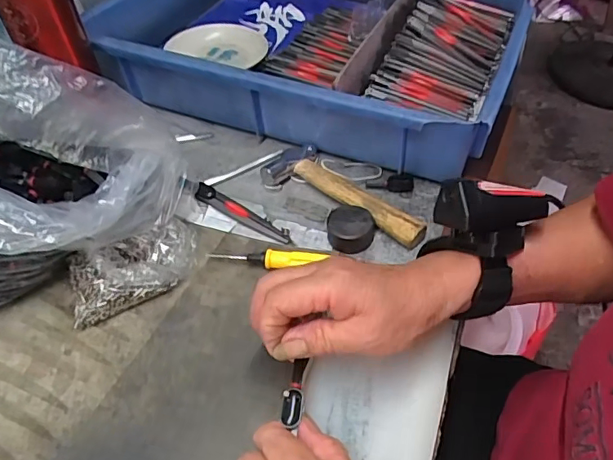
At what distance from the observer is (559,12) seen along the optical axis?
80.81 inches

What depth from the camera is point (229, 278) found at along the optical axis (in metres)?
0.412

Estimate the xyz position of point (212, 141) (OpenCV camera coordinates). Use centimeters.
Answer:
(-9.5, -9.0, 53.8)

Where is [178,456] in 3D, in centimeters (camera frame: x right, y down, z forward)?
(-7.7, 13.7, 32.1)

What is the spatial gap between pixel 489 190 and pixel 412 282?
72mm

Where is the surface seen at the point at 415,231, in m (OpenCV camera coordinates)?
(0.090, 0.001, 0.418)

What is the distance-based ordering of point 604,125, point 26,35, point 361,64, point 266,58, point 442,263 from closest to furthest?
point 442,263, point 26,35, point 361,64, point 266,58, point 604,125

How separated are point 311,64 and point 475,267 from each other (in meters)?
0.355

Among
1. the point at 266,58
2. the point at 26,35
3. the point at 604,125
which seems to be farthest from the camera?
the point at 604,125

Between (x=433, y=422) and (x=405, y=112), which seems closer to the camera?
(x=433, y=422)

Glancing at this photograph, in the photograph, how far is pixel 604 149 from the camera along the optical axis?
151.0 cm

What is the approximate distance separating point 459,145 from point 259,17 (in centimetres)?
41.3

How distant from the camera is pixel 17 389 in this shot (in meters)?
0.361

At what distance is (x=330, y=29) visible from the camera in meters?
0.629

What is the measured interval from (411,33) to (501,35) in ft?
0.396

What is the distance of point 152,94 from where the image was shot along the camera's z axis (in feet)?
1.840

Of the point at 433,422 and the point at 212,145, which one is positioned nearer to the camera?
the point at 433,422

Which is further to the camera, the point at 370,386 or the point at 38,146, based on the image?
the point at 38,146

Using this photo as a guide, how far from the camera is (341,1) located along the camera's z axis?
69.3 centimetres

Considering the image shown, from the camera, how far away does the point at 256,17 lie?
2.385ft

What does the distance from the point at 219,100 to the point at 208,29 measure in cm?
19.0

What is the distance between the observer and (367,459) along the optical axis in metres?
0.309
